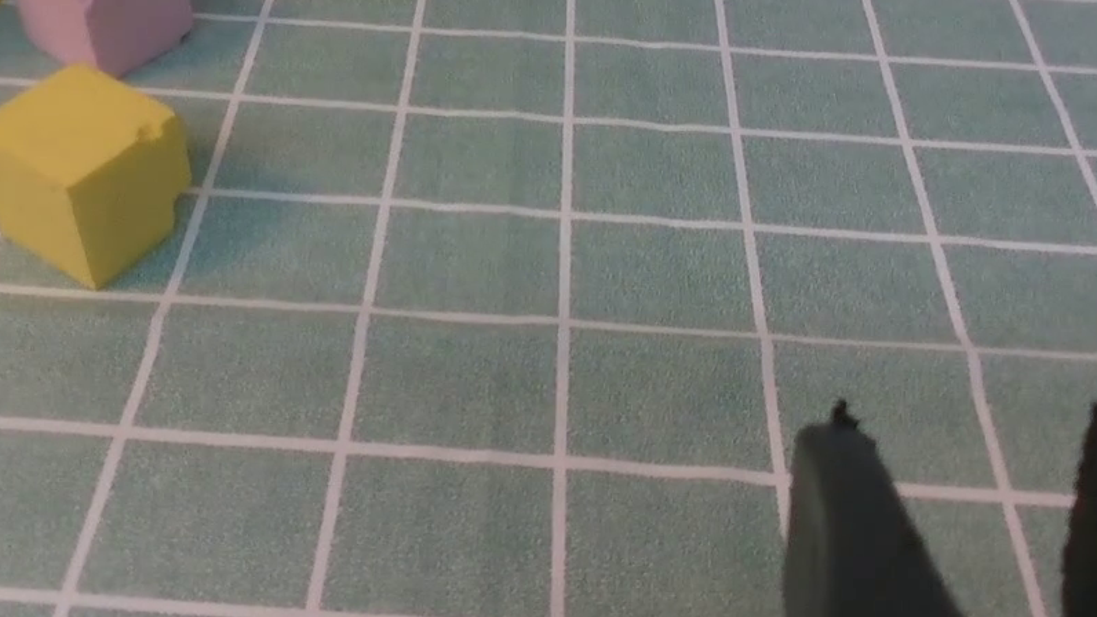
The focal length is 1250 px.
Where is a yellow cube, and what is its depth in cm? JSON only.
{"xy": [79, 146], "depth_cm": 29.5}
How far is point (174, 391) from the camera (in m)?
0.286
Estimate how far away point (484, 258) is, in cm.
32.1
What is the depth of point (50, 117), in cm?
30.3
